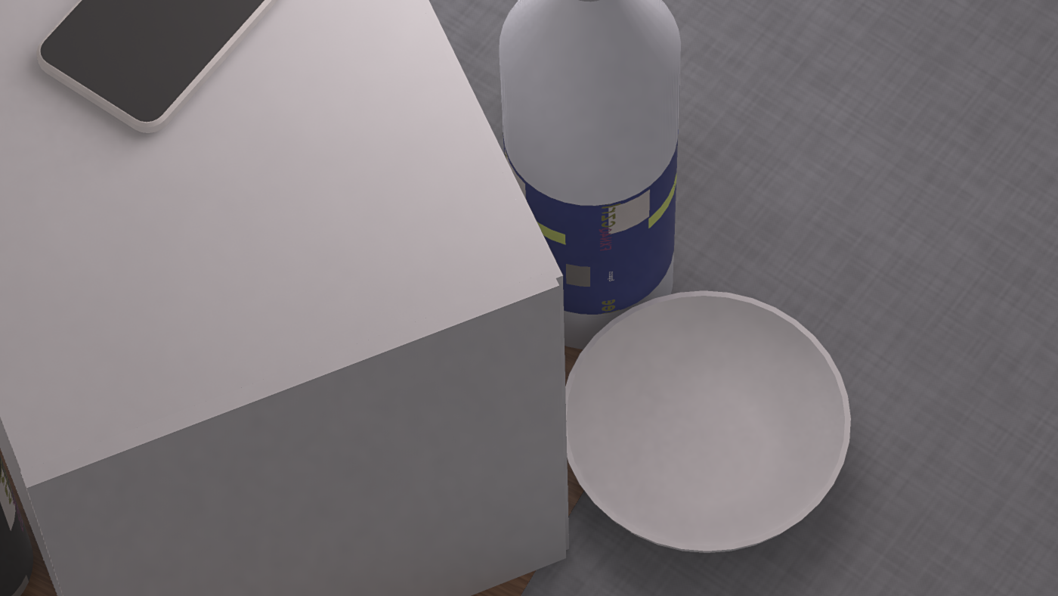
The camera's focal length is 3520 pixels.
The z-distance from the camera to the point at column 827, row 437 is one hundred eighty-three centimetres.
The z-distance from the camera to the bowl near column 706, row 421 is one hundred eighty-six centimetres.
The z-distance from the camera to the point at column 750, row 408 is one hundred eighty-six centimetres.
The z-distance from the camera to the point at column 758, row 414 is one hundred eighty-six centimetres.
The z-distance from the camera to the point at column 78, row 236 is one hundred fifty-nine centimetres.
The z-distance from the camera to the point at column 70, row 230 is one hundred fifty-nine centimetres.
The real-world distance between the bowl near column 706, row 421 and the point at column 70, row 230 is approximately forty-two centimetres.
